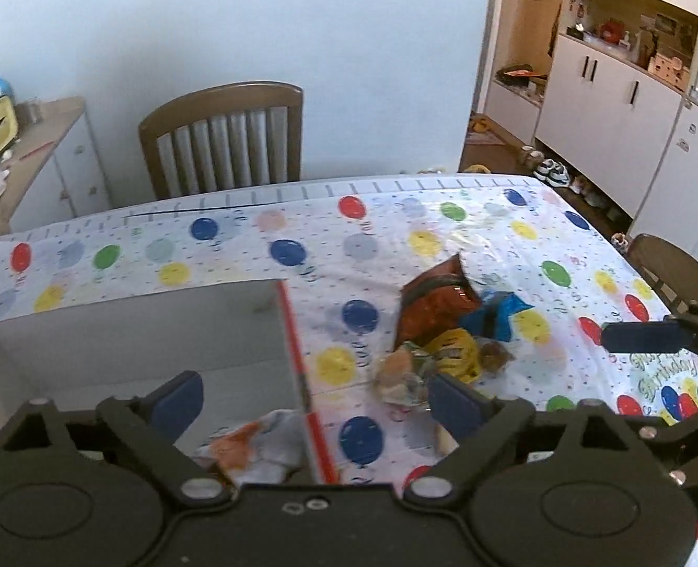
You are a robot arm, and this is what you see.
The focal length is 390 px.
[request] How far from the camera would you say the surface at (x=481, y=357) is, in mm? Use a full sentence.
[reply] The surface at (x=481, y=357) lies at roughly 355 mm from the camera.
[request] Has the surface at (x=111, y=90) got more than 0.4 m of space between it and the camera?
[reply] Yes
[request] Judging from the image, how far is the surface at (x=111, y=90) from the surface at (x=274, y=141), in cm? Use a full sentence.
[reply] The segment joining the surface at (x=111, y=90) and the surface at (x=274, y=141) has a length of 50.6 cm.
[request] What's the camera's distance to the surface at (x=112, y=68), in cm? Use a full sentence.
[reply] The distance between the lens and the surface at (x=112, y=68) is 80.1 cm.
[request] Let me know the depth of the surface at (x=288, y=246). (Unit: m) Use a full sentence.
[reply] In this image, the depth of the surface at (x=288, y=246) is roughly 0.473 m.
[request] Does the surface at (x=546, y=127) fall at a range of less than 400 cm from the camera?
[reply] Yes
